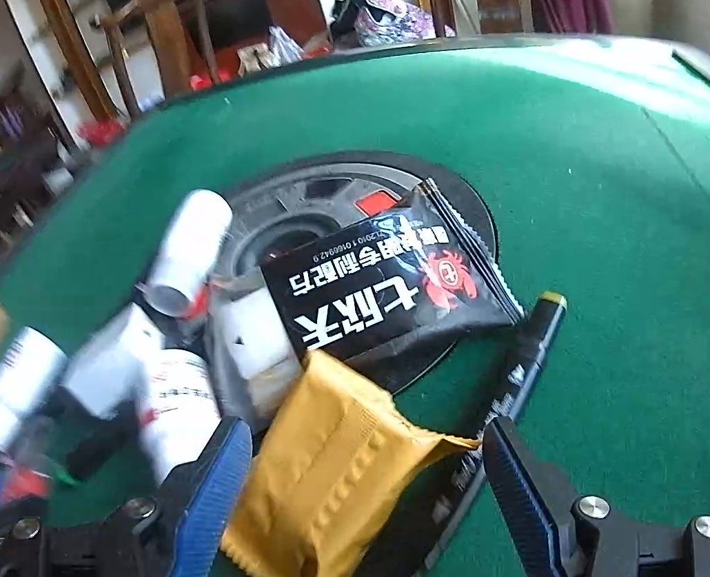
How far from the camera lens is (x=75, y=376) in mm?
176

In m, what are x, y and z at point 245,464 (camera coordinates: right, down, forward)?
(-0.031, 0.049, 0.109)

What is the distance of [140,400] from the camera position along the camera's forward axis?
15.9 centimetres

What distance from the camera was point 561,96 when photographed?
0.34 metres

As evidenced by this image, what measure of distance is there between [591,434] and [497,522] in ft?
0.16

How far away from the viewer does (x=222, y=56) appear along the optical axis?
82.62 inches

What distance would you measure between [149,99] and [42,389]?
110.81 inches

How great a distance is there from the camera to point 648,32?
4.068 ft

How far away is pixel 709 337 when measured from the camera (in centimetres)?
14.4

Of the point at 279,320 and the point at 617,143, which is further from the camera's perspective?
the point at 617,143

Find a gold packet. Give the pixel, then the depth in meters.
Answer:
(330,484), 0.118 meters

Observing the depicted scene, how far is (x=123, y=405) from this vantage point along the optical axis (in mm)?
183

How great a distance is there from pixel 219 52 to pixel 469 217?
2411 mm

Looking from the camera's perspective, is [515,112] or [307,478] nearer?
[307,478]

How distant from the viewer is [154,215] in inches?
13.64

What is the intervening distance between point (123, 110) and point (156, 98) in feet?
0.94

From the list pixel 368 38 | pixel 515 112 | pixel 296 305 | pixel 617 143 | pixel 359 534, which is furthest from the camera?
pixel 368 38

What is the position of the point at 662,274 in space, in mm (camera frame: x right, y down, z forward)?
(155, -9, 175)
